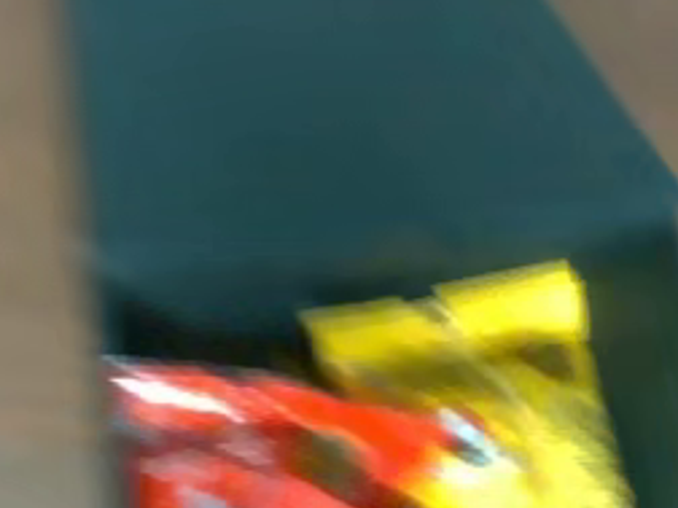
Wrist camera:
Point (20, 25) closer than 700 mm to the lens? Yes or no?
yes
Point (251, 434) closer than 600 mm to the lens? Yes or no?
yes
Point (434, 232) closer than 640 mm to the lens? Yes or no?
yes
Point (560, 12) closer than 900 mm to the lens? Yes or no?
yes
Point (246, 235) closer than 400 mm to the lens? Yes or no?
yes
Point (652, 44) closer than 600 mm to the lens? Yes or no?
yes
